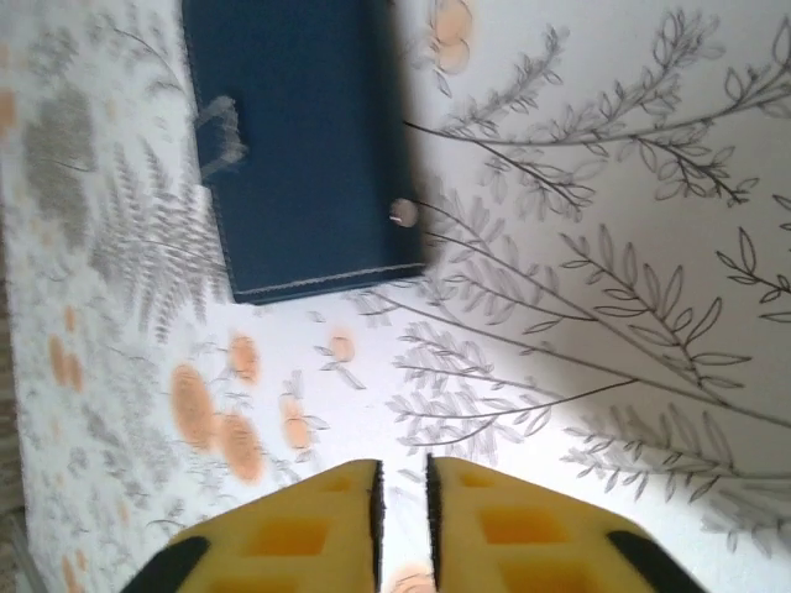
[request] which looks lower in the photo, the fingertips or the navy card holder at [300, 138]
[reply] In the photo, the fingertips appear lower than the navy card holder at [300, 138].
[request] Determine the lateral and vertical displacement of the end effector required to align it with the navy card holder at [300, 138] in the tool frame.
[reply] Translate 27 millimeters to the left and 55 millimeters up.
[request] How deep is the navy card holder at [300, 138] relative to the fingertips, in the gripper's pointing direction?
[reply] 65 millimeters more.
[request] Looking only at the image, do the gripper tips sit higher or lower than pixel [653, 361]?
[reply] In the image, the gripper tips appear lower than pixel [653, 361].
